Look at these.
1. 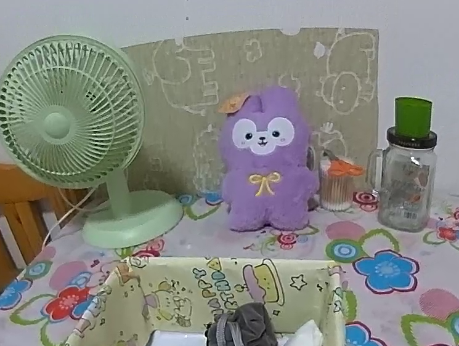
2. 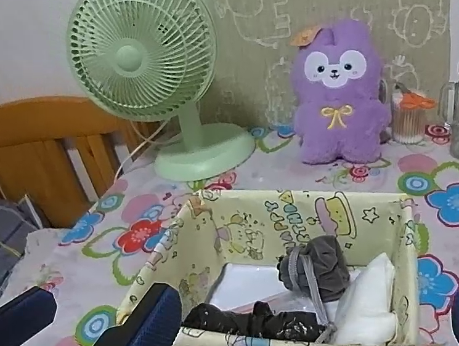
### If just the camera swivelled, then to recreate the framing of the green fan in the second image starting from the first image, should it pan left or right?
left

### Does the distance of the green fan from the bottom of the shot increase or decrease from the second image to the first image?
decrease

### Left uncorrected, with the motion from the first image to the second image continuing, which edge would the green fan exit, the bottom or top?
top

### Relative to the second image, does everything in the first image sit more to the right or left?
left

